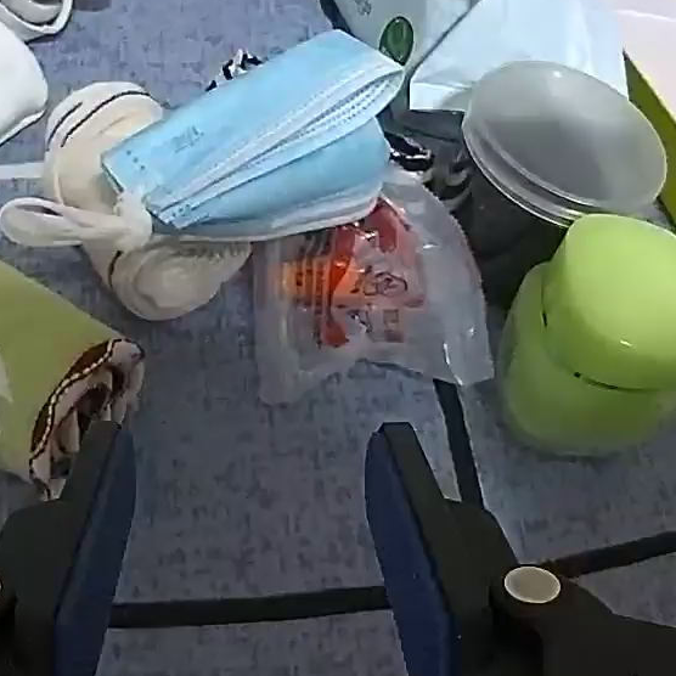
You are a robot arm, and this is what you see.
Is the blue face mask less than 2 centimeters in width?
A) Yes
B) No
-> B
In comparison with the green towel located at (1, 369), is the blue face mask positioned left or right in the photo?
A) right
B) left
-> A
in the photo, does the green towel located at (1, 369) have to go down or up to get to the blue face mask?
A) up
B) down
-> A
